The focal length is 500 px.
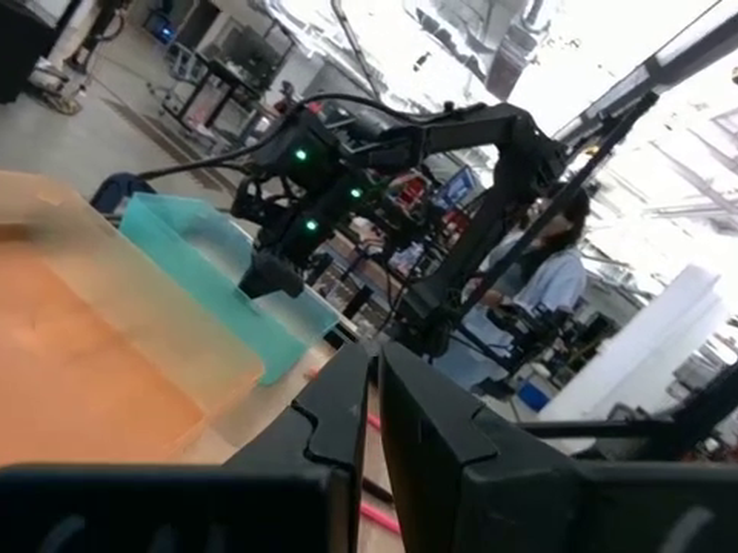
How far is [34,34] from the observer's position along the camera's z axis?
2836mm

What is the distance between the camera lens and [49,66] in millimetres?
3511

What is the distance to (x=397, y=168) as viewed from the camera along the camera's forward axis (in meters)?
0.544

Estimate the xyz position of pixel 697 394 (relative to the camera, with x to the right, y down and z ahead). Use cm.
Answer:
(45.5, 16.4, 72.0)

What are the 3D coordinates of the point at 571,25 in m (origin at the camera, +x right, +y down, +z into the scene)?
(1.423, -1.781, 3.624)

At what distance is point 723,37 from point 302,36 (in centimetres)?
352.4

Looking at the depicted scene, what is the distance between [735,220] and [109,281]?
16.230ft

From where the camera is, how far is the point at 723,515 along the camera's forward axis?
3.9 cm

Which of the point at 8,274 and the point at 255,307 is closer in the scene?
the point at 8,274

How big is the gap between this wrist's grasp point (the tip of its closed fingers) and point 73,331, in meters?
0.353

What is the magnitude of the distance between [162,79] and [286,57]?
1230mm

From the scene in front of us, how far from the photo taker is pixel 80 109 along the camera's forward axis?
12.276 ft

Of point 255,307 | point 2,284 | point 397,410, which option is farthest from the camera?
point 255,307

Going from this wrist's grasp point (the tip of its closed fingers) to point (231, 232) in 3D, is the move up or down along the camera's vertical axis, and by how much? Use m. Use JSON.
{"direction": "up", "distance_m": 0.084}

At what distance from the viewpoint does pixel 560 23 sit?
12.056ft

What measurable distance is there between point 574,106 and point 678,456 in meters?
4.029

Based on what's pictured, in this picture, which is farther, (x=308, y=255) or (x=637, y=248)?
(x=637, y=248)

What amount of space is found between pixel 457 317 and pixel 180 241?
0.426 m

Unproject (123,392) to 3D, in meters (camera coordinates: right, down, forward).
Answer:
(-0.184, 0.087, 0.358)

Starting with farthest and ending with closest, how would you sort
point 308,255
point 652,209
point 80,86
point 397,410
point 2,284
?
point 652,209 → point 80,86 → point 308,255 → point 2,284 → point 397,410

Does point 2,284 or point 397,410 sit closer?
point 397,410

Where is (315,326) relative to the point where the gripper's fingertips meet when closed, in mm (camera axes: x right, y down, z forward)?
(-80, 51, 602)

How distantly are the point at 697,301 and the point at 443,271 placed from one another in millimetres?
3973

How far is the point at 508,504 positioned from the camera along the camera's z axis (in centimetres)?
5.0

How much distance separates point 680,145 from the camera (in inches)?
160.36

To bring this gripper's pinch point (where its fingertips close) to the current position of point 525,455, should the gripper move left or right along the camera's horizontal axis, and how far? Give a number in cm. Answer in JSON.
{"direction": "right", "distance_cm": 1.7}

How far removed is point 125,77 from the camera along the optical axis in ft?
15.042
